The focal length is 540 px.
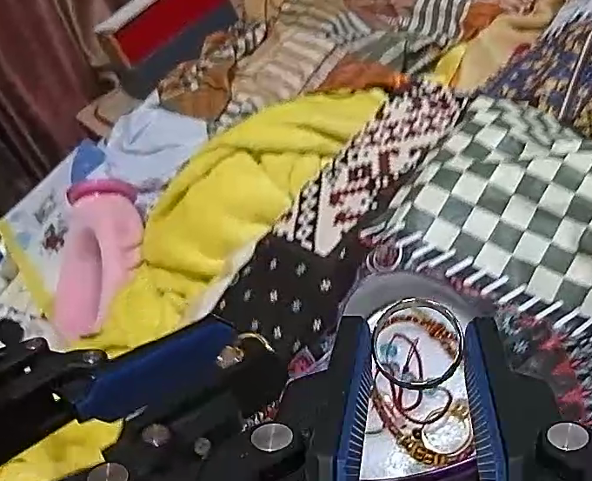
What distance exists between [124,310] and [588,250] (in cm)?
37.0

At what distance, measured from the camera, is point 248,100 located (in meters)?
0.72

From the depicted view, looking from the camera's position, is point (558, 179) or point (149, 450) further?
point (558, 179)

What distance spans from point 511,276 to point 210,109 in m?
0.57

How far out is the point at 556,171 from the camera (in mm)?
255

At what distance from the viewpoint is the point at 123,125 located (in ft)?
2.59

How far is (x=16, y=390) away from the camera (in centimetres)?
14.3

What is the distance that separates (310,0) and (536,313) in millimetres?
745

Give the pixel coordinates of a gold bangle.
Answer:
(422, 450)

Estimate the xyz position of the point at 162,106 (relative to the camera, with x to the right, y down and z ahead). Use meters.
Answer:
(-0.204, -0.194, 0.773)

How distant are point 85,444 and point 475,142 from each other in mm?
384

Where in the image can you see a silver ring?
(418,342)

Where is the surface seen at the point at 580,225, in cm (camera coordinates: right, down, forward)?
(13.9, -0.6, 23.9)

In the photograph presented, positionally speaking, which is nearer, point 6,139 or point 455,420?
point 455,420

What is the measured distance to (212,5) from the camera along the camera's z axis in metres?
1.06

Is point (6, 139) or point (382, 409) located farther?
point (6, 139)

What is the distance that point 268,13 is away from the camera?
860 mm

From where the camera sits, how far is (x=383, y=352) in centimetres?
22.7

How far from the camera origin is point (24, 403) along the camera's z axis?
0.462ft
